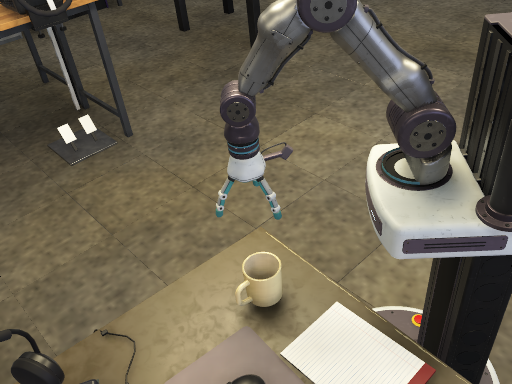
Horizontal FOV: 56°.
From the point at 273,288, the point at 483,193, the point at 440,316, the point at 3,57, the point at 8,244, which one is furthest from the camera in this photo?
the point at 3,57

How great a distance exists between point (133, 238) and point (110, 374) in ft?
4.75

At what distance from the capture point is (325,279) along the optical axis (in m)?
1.08

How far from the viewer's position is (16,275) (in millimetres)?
2227

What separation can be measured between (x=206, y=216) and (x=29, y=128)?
167.3 cm

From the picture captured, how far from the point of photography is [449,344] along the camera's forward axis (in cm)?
115.0

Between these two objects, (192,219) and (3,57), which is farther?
(3,57)

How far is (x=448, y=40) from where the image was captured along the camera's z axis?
3820 millimetres

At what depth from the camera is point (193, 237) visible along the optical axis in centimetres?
231.7

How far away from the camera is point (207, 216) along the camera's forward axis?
242.8cm

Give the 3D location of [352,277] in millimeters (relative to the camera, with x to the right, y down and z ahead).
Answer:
(404, 358, 2035)

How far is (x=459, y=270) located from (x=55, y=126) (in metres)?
2.96

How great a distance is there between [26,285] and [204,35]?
115.63 inches

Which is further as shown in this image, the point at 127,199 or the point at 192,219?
the point at 127,199

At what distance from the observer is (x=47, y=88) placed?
3810 mm

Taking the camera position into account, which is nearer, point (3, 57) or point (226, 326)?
point (226, 326)

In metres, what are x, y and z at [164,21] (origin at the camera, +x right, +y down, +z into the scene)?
(-0.903, -1.683, 4.799)

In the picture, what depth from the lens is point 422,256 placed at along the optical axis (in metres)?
0.86

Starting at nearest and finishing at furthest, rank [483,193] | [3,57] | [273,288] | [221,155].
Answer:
1. [483,193]
2. [273,288]
3. [221,155]
4. [3,57]

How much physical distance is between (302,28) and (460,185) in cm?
41.9

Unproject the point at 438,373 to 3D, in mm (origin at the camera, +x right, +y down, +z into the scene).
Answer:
(331, 330, 883)

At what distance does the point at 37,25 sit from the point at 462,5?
365.5cm

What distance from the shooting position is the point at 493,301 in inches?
40.92
